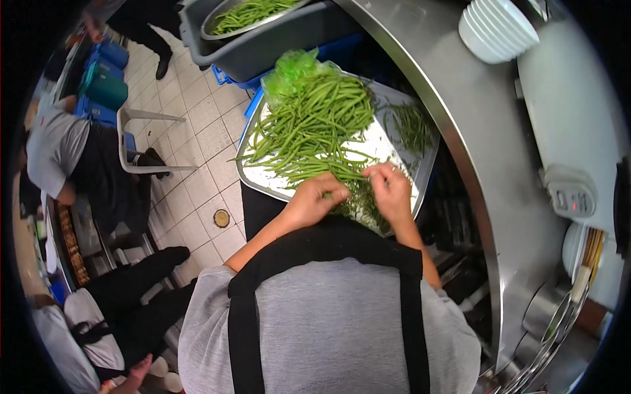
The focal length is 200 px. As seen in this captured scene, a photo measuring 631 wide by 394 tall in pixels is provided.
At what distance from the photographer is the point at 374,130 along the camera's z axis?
0.454 metres

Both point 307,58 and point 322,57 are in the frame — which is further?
point 322,57

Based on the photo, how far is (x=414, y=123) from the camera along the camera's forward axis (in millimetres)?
432

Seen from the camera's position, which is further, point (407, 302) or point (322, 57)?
point (322, 57)

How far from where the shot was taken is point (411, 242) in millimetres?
336

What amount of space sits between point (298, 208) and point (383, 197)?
0.137 meters

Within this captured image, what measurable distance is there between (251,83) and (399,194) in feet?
1.542

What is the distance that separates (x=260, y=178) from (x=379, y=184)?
281 millimetres

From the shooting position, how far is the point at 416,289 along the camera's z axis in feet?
0.721

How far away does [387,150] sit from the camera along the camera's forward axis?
1.501ft

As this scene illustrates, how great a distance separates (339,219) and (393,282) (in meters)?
0.160

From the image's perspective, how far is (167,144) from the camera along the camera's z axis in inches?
39.30

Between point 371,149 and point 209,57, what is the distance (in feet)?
1.370

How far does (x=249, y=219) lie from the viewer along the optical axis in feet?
1.826

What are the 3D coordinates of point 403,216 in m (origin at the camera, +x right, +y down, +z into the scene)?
(0.137, 0.015, 0.320)

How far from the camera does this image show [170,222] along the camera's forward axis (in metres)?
1.039

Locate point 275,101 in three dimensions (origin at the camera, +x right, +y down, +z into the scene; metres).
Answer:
(-0.109, -0.248, 0.416)

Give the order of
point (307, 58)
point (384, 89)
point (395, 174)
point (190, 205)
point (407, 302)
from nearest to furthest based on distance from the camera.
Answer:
point (407, 302)
point (395, 174)
point (307, 58)
point (384, 89)
point (190, 205)

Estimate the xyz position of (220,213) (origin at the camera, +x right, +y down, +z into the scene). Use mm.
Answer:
(-579, 32, 1054)

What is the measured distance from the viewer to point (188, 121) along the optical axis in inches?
39.13

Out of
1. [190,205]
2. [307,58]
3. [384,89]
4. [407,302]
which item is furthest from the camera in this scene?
[190,205]

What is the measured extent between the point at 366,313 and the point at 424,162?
1.307 feet

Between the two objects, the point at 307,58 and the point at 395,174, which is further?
the point at 307,58
